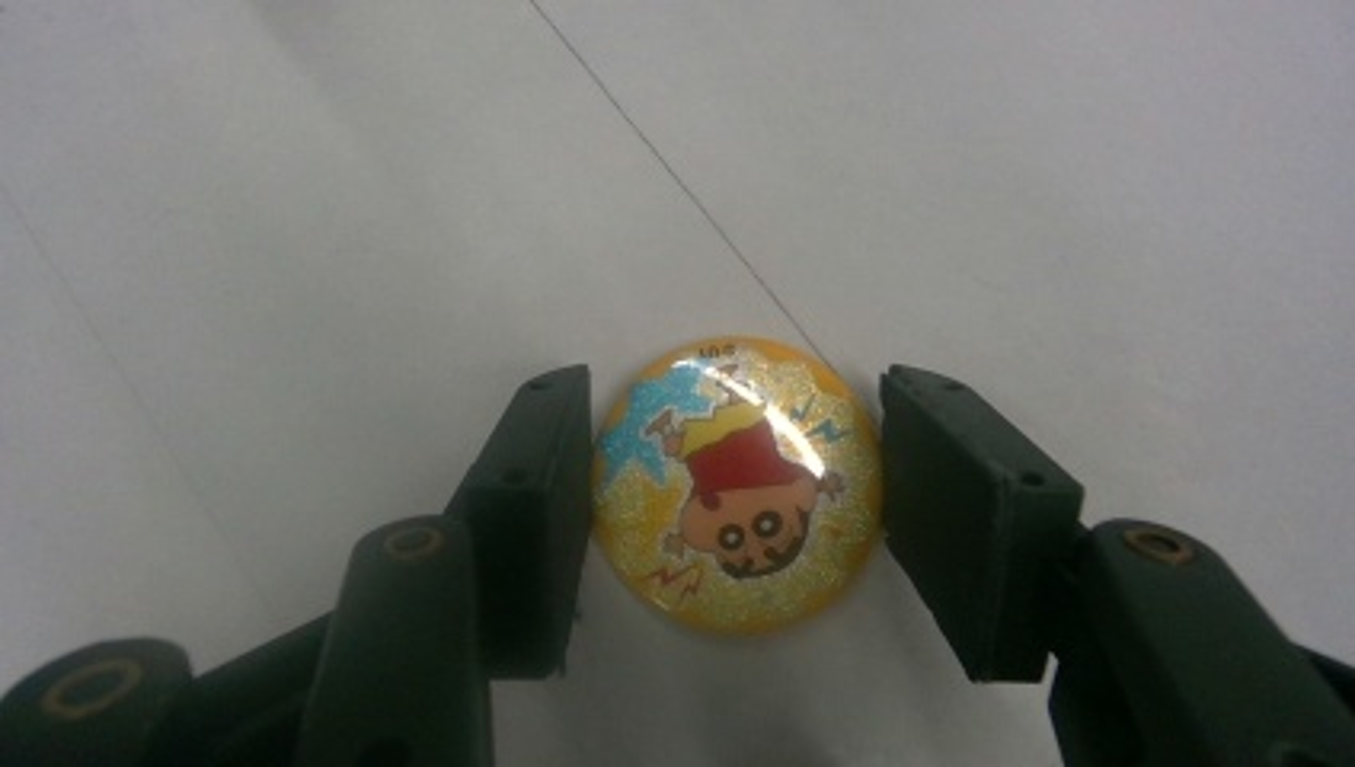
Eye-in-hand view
Query: will need to grip the badge at (736, 461), how wide is it
A: 13.3 centimetres
B: 3.6 centimetres
C: 6.9 centimetres
D: 1.9 centimetres
Result: B: 3.6 centimetres
Query: Depth to the badge at (736, 461), please.
A: 8.6 centimetres
B: 5.1 centimetres
Result: A: 8.6 centimetres
